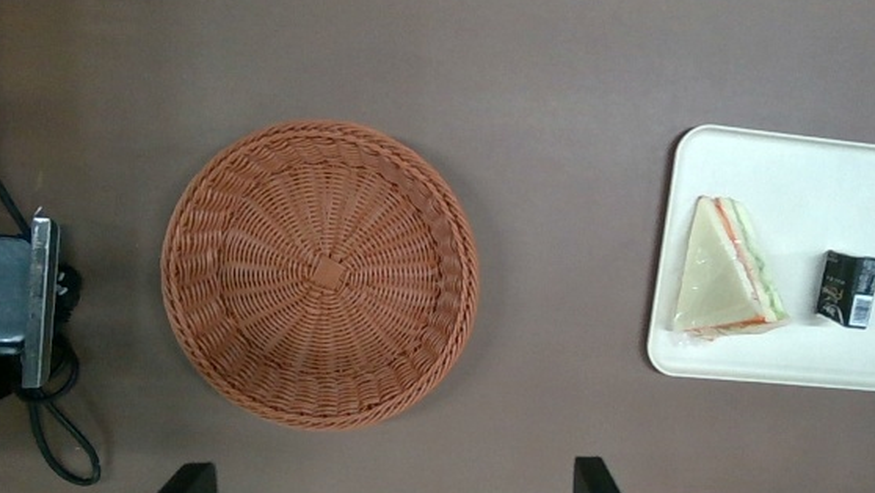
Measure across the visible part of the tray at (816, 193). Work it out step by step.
Real size: about 26.7 cm
Edges: (809, 386), (828, 140)
Size in the image = sqrt((828 - 809)^2 + (386 - 140)^2) = 247 px
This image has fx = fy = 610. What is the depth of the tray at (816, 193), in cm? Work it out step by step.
Depth = focal length * real size / size in the image = 610 * 26.7 / 247 = 65.9 cm
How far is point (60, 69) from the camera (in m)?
0.572
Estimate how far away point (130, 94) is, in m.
0.579
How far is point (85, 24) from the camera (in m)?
0.568
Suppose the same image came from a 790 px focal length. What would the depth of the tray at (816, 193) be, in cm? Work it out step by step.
Depth = focal length * real size / size in the image = 790 * 26.7 / 247 = 85.4 cm
